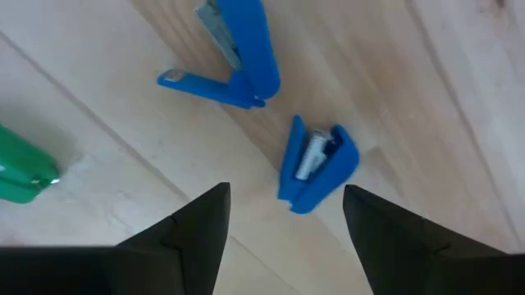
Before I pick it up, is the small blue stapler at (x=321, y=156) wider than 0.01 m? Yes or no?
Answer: Yes
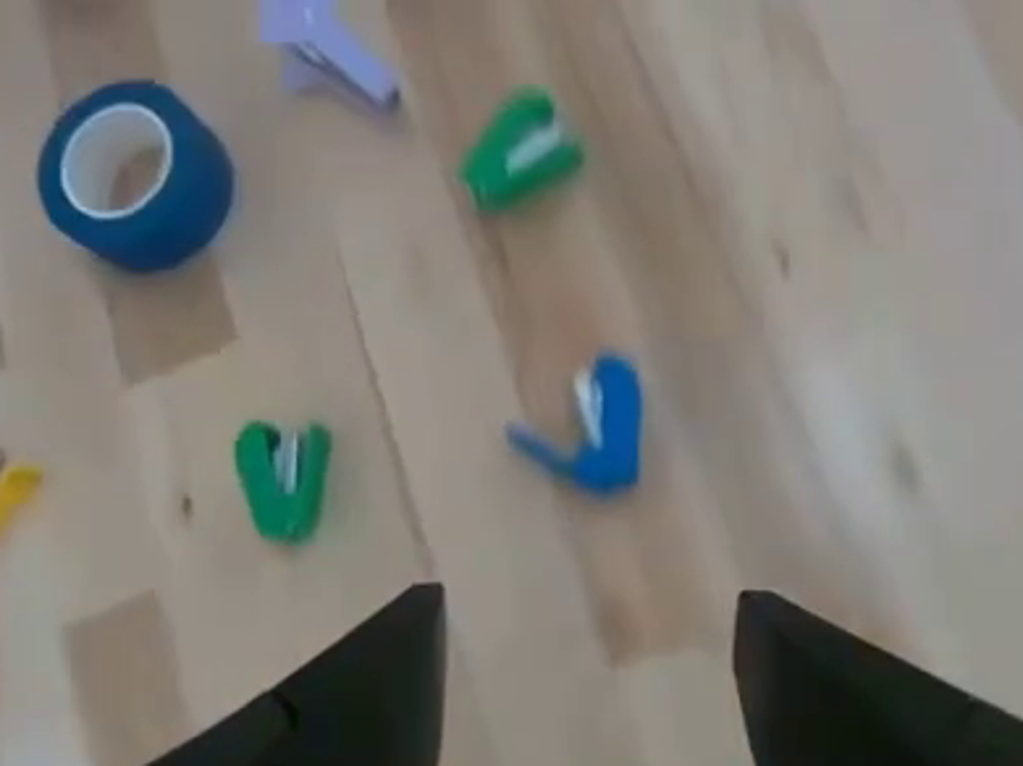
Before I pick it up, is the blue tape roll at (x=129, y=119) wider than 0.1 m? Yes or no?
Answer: No
